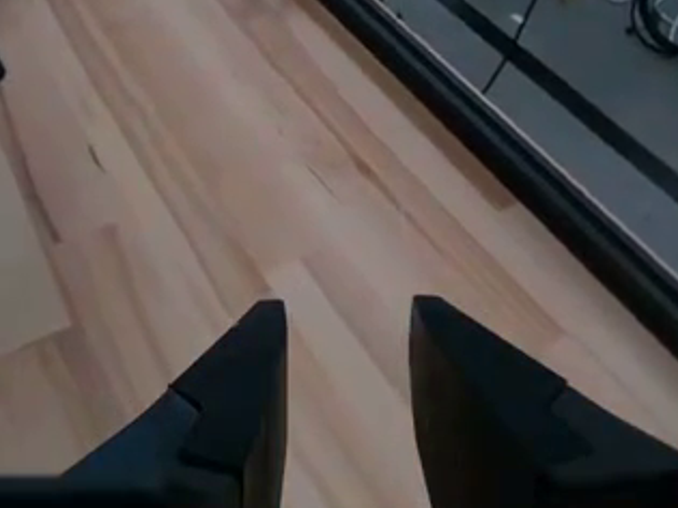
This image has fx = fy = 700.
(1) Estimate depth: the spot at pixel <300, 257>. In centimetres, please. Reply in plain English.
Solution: Measured from the camera, the spot at pixel <300, 257> is 37.5 cm away.
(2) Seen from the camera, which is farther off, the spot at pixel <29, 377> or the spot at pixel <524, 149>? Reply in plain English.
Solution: Checking the spot at pixel <29, 377> against the spot at pixel <524, 149>, the farther from the camera turns out to be the spot at pixel <524, 149>.
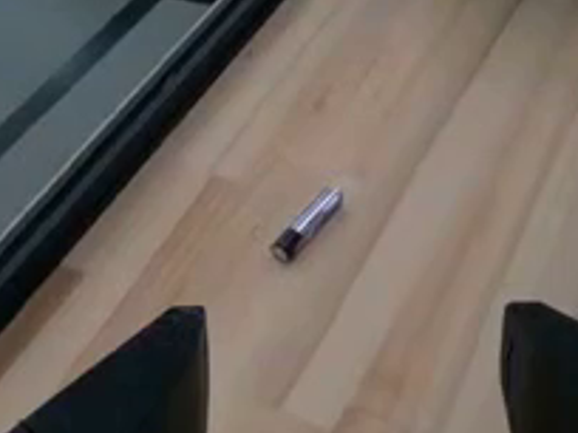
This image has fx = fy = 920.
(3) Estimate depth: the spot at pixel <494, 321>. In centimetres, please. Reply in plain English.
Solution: Measured from the camera, the spot at pixel <494, 321> is 36.6 cm away.
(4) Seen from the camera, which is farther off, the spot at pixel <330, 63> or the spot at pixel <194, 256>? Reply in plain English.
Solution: Checking the spot at pixel <330, 63> against the spot at pixel <194, 256>, the farther from the camera turns out to be the spot at pixel <330, 63>.
